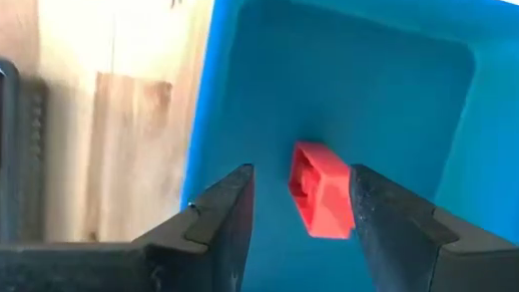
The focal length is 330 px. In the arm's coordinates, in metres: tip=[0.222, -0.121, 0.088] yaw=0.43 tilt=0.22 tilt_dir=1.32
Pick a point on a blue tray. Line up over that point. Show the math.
Blue tray: at (516, 60)
Spot straight below the gripper: (271, 126)
Offset right in the image ~ 0.145 m
Offset up in the image ~ 0.041 m
Image right, in the arm's axes = (cos(yaw), sin(yaw)) = (cos(0.43), sin(0.43)) = (0.909, 0.417)
Image up, in the arm's axes = (-sin(yaw), cos(yaw)) = (-0.417, 0.909)
Move = offset right * image right + offset up * image up = 0.145 * (0.909, 0.417) + 0.041 * (-0.417, 0.909) = (0.115, 0.098) m
Target = tip + move = (0.222, -0.121) + (0.115, 0.098) = (0.337, -0.023) m
Length of the move = sqrt(0.115**2 + 0.098**2) = 0.151 m
Lined up already (within 0.02 m)? 0.151 >= 0.02, so no
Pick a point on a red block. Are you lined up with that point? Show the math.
Red block: at (318, 191)
Spot straight below the gripper: (271, 126)
Offset right in the image ~ 0.012 m
Offset up in the image ~ -0.018 m
Image right, in the arm's axes = (cos(yaw), sin(yaw)) = (cos(0.43), sin(0.43)) = (0.909, 0.417)
Image up, in the arm's axes = (-sin(yaw), cos(yaw)) = (-0.417, 0.909)
Move = offset right * image right + offset up * image up = 0.012 * (0.909, 0.417) + (-0.018) * (-0.417, 0.909) = (0.018, -0.011) m
Target = tip + move = (0.222, -0.121) + (0.018, -0.011) = (0.240, -0.132) m
Length of the move = sqrt(0.018**2 + (-0.011)**2) = 0.021 m
Lined up (within 0.02 m)? 0.021 >= 0.02, so no
